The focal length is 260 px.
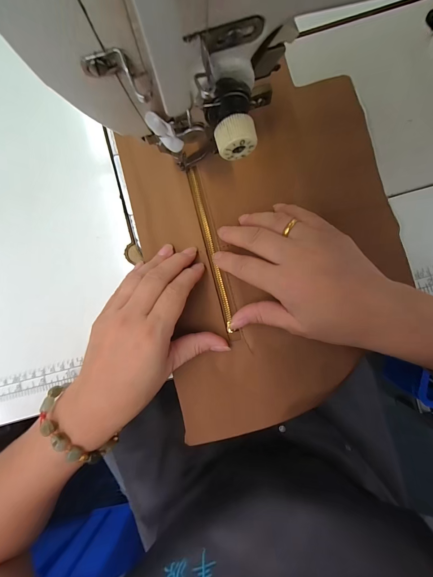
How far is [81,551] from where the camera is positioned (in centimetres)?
46.9

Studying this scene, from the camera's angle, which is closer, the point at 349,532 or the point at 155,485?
the point at 349,532

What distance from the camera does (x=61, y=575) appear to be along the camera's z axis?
0.428 metres

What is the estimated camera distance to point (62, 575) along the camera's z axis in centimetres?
42.9

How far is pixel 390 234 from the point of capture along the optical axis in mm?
240

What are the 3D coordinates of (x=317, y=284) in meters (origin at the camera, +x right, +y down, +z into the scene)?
(0.073, -0.003, 0.187)

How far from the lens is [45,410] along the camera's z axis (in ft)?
0.694

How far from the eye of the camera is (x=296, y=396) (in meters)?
0.243

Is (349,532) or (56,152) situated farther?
(56,152)

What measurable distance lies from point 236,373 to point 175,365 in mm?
58

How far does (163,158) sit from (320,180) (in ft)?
0.507

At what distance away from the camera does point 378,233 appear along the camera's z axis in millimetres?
240

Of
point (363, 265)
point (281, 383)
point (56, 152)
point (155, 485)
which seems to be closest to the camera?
point (363, 265)

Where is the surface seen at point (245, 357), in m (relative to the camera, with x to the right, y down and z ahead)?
(0.028, 0.065, 0.242)

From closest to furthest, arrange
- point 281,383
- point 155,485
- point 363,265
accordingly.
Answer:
point 363,265
point 281,383
point 155,485

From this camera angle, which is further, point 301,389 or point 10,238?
point 10,238

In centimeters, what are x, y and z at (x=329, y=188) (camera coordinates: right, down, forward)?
(10.6, -9.3, 24.2)

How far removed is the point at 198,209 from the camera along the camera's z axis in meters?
0.255

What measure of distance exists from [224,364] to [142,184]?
19.4cm

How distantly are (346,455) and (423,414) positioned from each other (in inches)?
25.54

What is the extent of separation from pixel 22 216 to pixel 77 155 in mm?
140

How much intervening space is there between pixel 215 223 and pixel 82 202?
0.341 meters

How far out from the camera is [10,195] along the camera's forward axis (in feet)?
1.295
